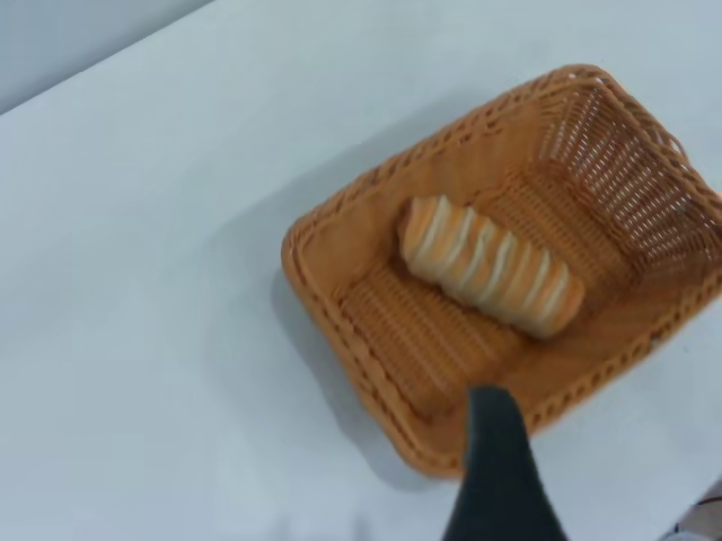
Estimate the distance that separates pixel <44, 413> and pixel <648, 272>. Report lengths in cm. Answer: 42.2 cm
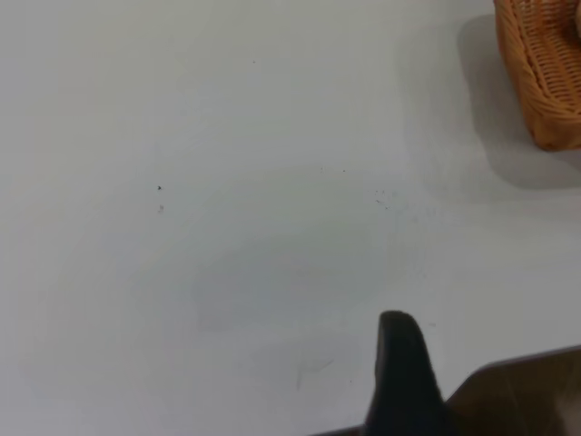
Estimate the distance that separates pixel <133, 262> and pixel <464, 195>. Report lengths in cm. Answer: 26.6 cm
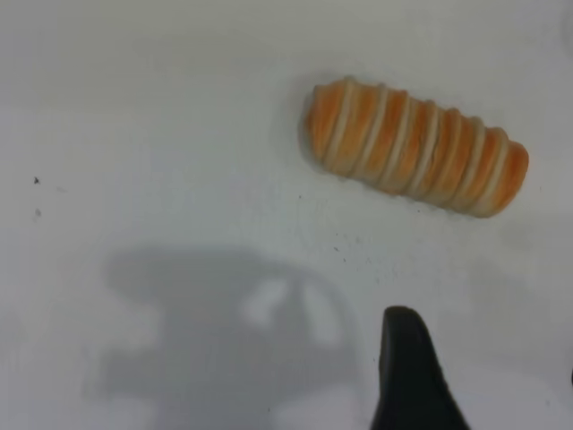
Estimate the distance that separates pixel <1, 242> and pixel <165, 21>. Report lengths in cm. Answer: 16.0 cm
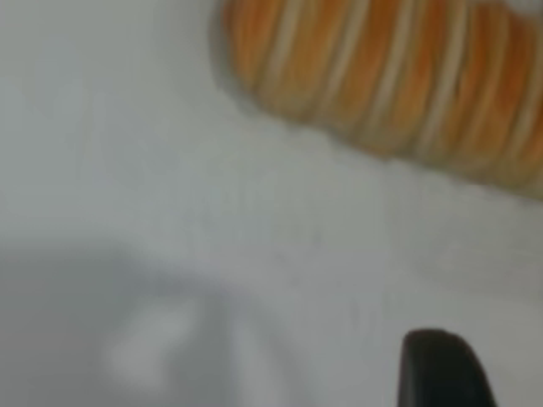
Estimate the distance that separates pixel <337, 258> and pixel <49, 68>. Report lengths in cm. Answer: 11.1 cm
